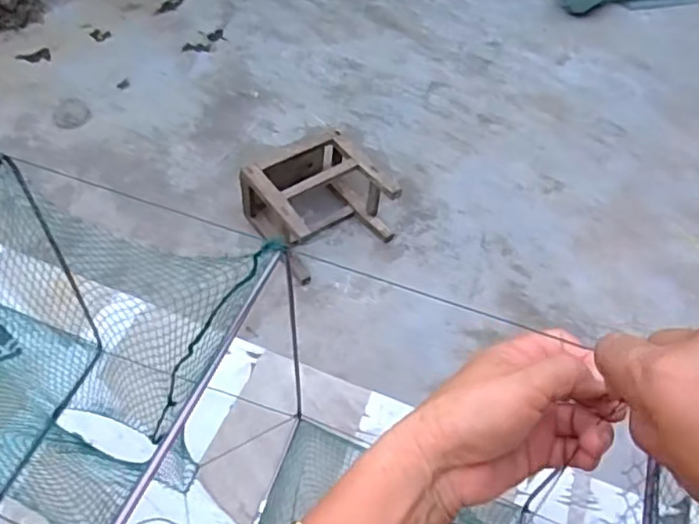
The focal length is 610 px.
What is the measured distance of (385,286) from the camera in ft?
5.014

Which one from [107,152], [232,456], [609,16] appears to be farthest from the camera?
[609,16]

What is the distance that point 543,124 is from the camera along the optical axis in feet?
6.367

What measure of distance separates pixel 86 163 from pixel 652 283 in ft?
5.255

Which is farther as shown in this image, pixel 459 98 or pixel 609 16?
pixel 609 16

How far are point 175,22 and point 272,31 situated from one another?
1.186ft

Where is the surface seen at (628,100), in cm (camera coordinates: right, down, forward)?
(90.6, -52.5, 201.7)

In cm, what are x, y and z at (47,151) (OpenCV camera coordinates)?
(-89.9, -32.9, 177.1)

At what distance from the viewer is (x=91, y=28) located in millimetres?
2144

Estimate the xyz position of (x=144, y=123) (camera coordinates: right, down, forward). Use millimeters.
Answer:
(-645, -434, 1885)

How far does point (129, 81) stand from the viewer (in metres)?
1.995

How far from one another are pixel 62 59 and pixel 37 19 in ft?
0.933

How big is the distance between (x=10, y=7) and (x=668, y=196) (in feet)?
7.442

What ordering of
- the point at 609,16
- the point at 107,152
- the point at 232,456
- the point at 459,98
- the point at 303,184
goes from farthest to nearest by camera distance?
the point at 609,16 → the point at 459,98 → the point at 107,152 → the point at 303,184 → the point at 232,456

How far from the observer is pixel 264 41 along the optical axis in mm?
2164

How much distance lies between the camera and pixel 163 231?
1.653m

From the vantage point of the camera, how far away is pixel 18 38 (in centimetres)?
213.7

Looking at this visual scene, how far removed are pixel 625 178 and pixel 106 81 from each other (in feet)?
5.361

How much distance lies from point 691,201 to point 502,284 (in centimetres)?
61.0

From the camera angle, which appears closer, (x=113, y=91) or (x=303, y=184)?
(x=303, y=184)

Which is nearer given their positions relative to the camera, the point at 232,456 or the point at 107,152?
the point at 232,456

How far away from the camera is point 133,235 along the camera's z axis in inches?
63.77

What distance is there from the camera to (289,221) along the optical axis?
55.60 inches
